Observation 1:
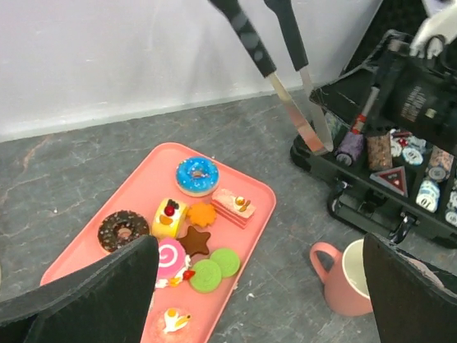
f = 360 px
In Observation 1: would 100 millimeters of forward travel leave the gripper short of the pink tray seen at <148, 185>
yes
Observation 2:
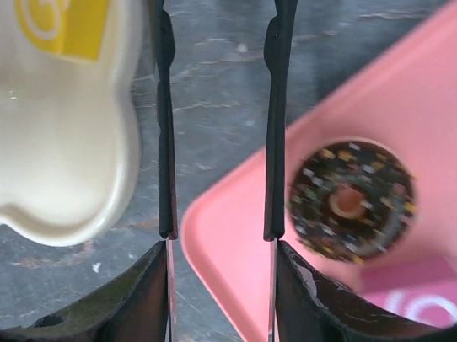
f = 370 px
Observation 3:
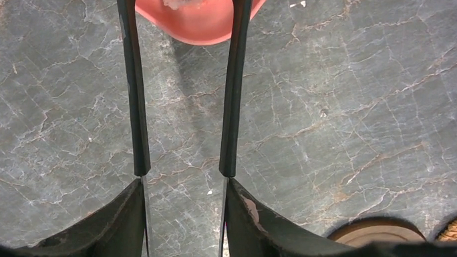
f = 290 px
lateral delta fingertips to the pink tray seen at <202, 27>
10 millimeters to the right
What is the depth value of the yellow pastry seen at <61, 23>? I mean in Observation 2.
221 millimeters
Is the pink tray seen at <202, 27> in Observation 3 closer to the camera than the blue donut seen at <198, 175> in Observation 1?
yes
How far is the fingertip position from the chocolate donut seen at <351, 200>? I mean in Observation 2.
82 millimeters
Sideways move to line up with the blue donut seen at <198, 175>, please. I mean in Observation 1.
97 millimeters to the left
